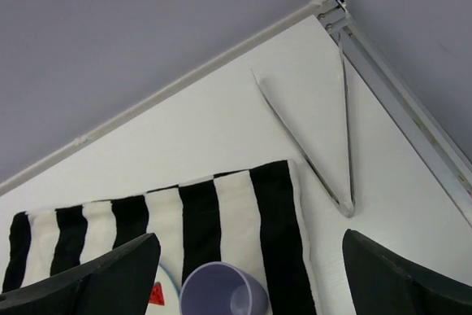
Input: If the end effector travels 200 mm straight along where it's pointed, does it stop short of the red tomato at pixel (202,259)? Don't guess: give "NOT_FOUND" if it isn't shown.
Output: NOT_FOUND
